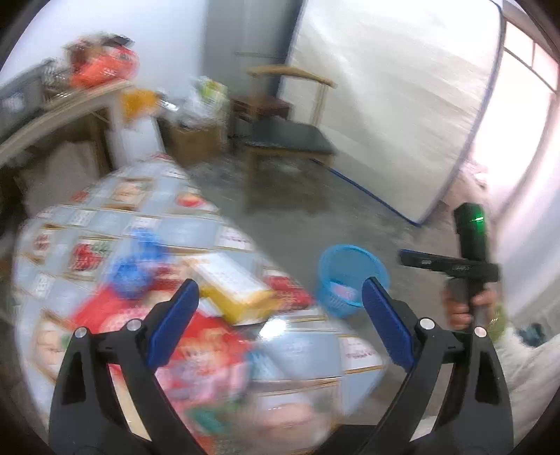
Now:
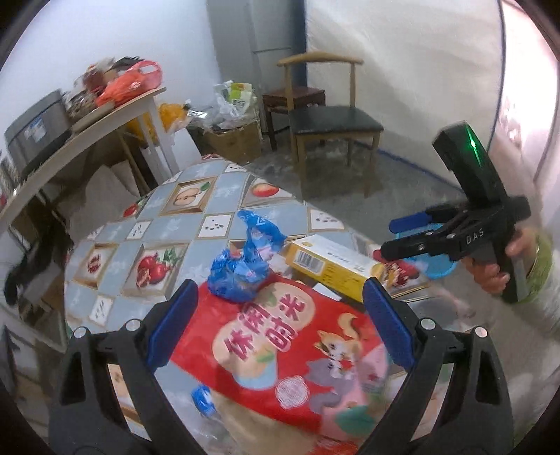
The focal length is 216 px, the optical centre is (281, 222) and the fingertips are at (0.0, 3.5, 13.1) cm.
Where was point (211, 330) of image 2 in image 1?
[99, 319]
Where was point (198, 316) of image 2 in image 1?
[94, 306]
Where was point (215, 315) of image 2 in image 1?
[105, 308]
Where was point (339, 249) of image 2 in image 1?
[235, 270]
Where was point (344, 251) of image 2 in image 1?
[239, 273]
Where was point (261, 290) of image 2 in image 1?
[147, 294]
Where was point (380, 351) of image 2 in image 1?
[244, 367]
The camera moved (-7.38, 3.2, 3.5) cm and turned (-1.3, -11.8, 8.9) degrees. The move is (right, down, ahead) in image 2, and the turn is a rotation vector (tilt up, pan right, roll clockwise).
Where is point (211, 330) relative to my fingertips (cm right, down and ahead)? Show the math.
Match in image 1: (99, 319)
Lens distortion: too large to triangulate
Estimated depth ≈ 16.2 cm
Right of the camera ≈ -6.0 cm
Down from the camera ≈ 9.2 cm
From the fingertips = (right, down, depth) − fingertips = (-6.0, 9.2, 16.2) − (0.0, 3.5, 13.1) = (-6.0, 5.7, 3.1) cm
Between the fingers? no
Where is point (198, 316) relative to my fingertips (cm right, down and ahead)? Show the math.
Match in image 1: (94, 306)
Lens distortion: too large to triangulate
Estimated depth ≈ 17.0 cm
Right of the camera ≈ -7.4 cm
Down from the camera ≈ 8.4 cm
From the fingertips = (right, down, depth) − fingertips = (-7.4, 8.4, 17.0) − (0.0, 3.5, 13.1) = (-7.4, 4.9, 3.9) cm
Between the fingers? no
